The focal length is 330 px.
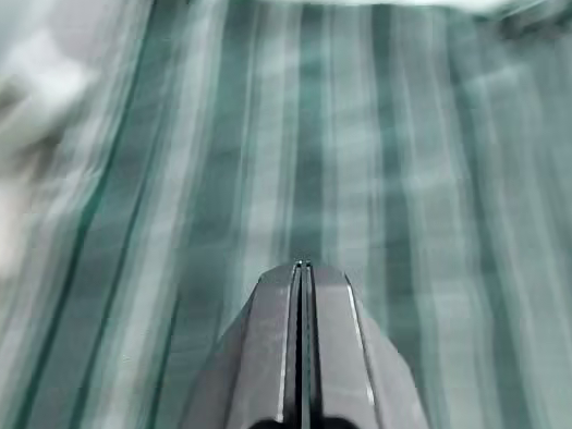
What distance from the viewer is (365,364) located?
57mm

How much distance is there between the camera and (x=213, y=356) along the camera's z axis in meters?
0.06

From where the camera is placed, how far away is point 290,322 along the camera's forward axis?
0.216ft

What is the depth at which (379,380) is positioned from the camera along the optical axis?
0.06m

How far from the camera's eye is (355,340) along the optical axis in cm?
6.1

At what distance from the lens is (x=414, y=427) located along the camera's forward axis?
0.05 meters

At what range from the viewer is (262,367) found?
0.06 metres

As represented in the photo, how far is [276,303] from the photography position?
0.07m

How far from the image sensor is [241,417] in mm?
51
